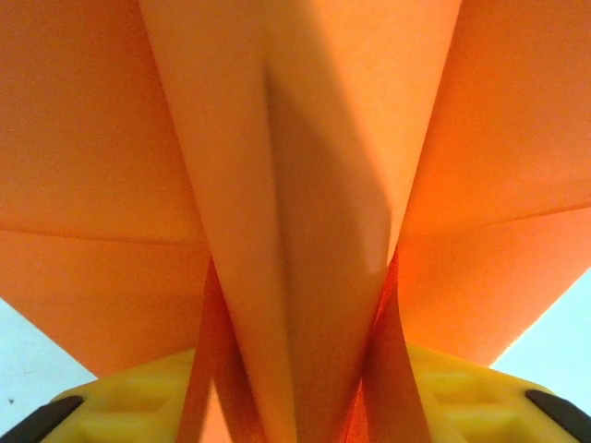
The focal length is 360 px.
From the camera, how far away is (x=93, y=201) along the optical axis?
8.0cm

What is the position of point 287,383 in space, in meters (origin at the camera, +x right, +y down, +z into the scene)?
(-0.002, 0.033, 0.073)

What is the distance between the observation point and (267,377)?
0.075 metres

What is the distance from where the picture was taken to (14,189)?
0.255 feet

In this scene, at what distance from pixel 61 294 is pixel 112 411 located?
3.5 cm

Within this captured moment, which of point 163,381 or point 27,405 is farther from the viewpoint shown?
point 27,405

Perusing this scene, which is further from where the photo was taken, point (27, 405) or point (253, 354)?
point (27, 405)

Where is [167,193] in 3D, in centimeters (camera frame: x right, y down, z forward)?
(-2.8, -0.6, 8.0)

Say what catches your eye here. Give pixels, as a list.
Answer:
- paper plane (305,185)

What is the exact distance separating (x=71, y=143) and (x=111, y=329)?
0.044 metres

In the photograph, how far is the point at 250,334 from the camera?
0.234ft

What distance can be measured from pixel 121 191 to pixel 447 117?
73 millimetres

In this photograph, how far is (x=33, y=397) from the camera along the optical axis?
0.094m

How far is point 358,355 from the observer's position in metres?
0.083

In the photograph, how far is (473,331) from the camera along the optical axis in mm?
92

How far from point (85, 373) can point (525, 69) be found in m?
0.124

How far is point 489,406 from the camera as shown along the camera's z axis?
61mm
